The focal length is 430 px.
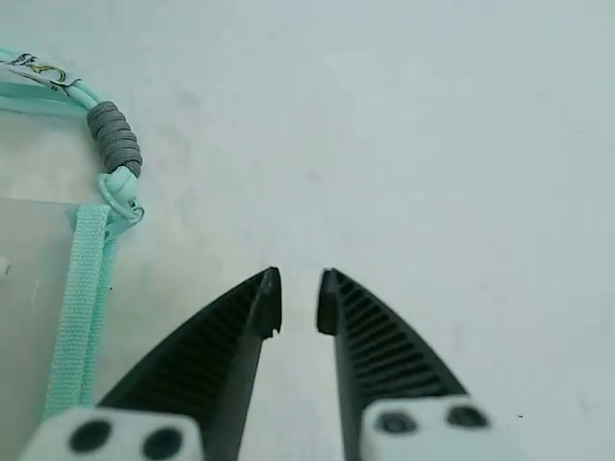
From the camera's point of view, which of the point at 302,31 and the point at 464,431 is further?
the point at 302,31

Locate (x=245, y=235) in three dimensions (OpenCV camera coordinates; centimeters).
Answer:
(-3.6, 0.2, 21.7)

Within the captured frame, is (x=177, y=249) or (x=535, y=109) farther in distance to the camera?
(x=535, y=109)

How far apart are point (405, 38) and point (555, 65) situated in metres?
0.12

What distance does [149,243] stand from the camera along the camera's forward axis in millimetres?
205

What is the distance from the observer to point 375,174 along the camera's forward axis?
9.85 inches

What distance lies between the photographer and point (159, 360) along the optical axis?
0.09 meters

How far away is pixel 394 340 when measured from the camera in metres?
0.10

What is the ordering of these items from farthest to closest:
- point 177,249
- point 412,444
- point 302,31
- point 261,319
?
point 302,31 > point 177,249 > point 261,319 > point 412,444

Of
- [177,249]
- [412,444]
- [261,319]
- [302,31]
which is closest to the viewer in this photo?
[412,444]

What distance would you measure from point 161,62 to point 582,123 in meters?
0.28

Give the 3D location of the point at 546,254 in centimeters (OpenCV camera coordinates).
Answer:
(13.4, 1.4, 25.4)

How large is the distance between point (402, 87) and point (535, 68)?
116 millimetres

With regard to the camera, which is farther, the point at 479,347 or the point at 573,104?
the point at 573,104

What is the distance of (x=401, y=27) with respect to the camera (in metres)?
0.31

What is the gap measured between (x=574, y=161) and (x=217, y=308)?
10.77 inches

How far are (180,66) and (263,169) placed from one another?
81 mm

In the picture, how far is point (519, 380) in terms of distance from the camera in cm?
22.0

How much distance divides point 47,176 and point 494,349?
0.24 metres

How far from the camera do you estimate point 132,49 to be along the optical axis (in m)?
0.25

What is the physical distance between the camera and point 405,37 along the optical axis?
11.93 inches

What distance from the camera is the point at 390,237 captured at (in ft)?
0.77

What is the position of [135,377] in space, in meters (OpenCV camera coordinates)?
(-0.036, 0.029, 0.086)
